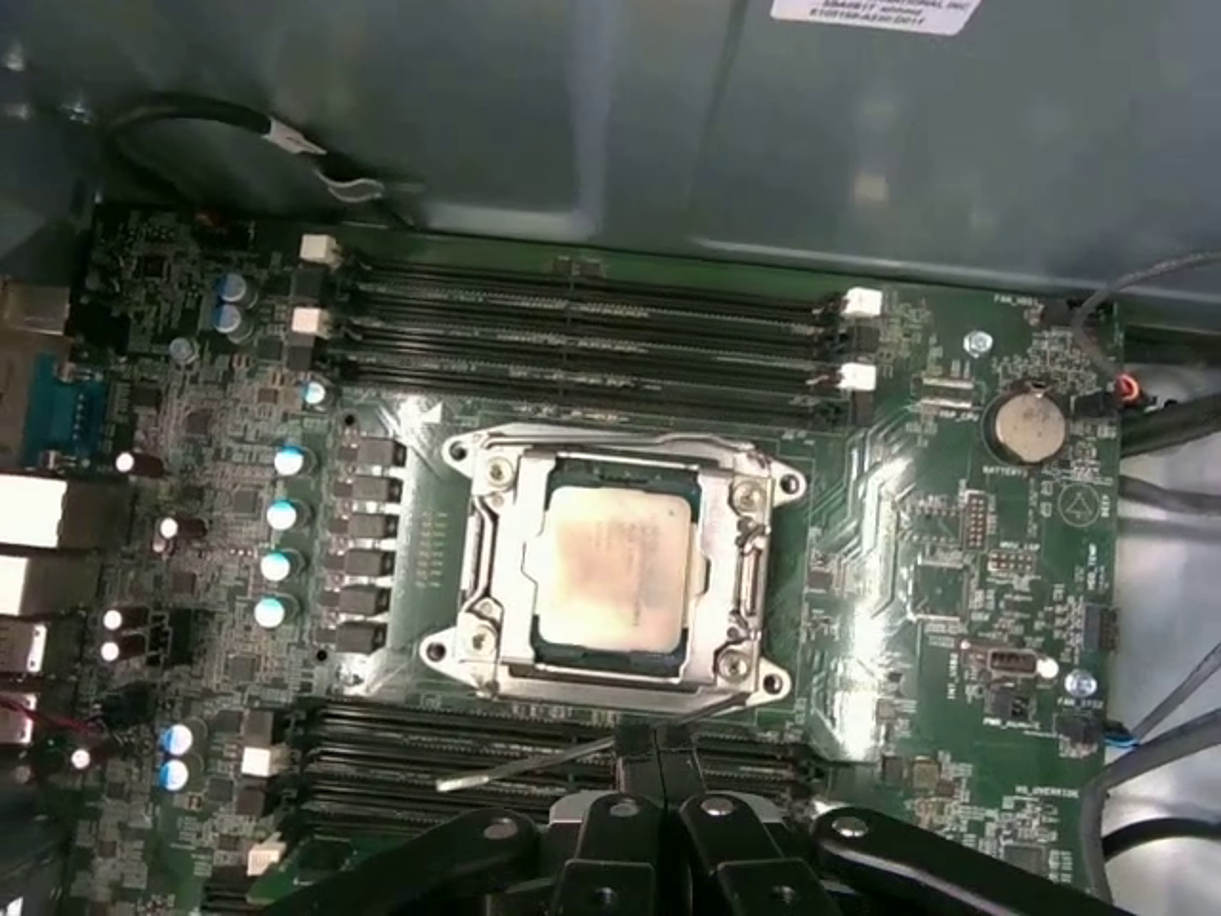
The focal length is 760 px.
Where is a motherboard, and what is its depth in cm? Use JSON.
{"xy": [481, 500], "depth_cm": 21.0}
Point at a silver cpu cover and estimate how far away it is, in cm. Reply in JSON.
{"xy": [613, 586], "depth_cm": 20.4}
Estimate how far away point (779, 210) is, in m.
0.190
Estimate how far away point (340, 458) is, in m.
0.213
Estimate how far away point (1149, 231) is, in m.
0.180
